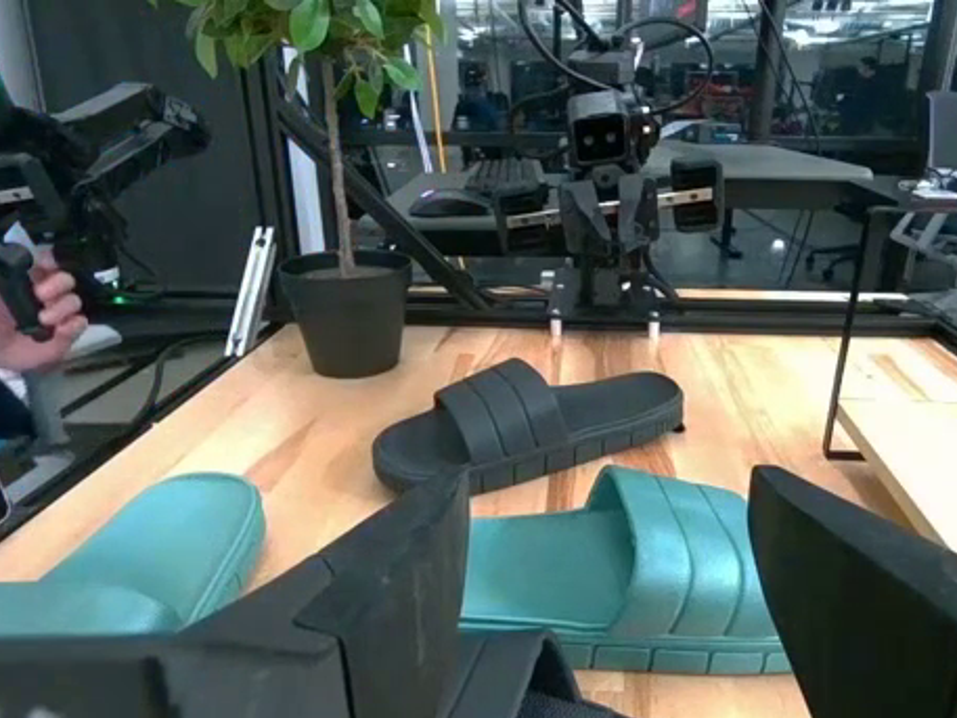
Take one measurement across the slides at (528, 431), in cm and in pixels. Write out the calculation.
True span ~ 8.5 cm
Edges: (507, 361), (542, 475)
Span in pixels = sqrt((542 - 507)**2 + (475 - 361)**2) = 119 px
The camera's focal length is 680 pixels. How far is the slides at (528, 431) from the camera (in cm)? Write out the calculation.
Distance = focal length * true span / span in pixels = 680 * 8.5 / 119 = 48.6 cm
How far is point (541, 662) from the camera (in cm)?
28.0
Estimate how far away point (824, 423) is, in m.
0.553
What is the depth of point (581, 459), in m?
0.482
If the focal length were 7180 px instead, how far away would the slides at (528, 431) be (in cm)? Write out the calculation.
Distance = focal length * true span / span in pixels = 7180 * 8.5 / 119 = 512.9 cm
